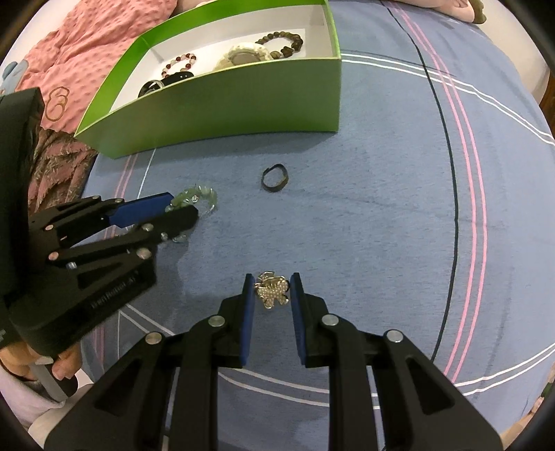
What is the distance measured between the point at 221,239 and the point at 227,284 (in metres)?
0.034

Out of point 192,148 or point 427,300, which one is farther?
point 192,148

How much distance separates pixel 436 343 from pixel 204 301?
0.181m

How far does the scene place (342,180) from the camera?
0.146 meters

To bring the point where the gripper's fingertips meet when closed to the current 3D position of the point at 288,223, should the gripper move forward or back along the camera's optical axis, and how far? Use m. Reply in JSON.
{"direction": "forward", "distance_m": 0.019}

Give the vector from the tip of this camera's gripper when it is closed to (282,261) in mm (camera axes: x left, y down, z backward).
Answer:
(-4, -13, -15)

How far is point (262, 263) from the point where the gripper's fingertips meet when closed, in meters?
0.023

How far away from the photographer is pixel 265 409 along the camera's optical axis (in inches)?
4.79

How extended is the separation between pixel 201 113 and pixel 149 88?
126 millimetres

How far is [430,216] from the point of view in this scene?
12.6cm

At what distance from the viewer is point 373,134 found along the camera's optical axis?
0.147 meters

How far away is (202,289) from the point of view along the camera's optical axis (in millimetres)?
153

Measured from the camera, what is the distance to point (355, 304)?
12.8 centimetres

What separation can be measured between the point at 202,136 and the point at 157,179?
62 millimetres

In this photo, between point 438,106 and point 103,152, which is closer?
point 438,106

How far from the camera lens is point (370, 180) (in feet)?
0.464

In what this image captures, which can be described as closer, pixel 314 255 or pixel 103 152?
pixel 314 255

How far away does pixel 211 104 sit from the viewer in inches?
5.18

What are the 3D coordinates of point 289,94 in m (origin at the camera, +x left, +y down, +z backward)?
(-0.010, -0.085, -0.118)

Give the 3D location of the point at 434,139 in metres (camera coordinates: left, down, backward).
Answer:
(-0.138, -0.075, -0.134)

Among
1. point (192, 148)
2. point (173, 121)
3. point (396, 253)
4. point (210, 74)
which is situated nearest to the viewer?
point (210, 74)

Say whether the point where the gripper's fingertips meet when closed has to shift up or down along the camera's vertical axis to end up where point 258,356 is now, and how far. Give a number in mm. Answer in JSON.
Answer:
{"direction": "down", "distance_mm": 57}

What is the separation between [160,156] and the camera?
0.192 meters

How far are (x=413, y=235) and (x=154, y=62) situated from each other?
42.0cm

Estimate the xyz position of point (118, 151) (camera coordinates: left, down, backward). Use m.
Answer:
(0.187, -0.091, -0.194)

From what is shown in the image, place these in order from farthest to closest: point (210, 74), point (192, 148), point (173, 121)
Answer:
point (192, 148) > point (173, 121) > point (210, 74)

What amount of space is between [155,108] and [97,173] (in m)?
0.188
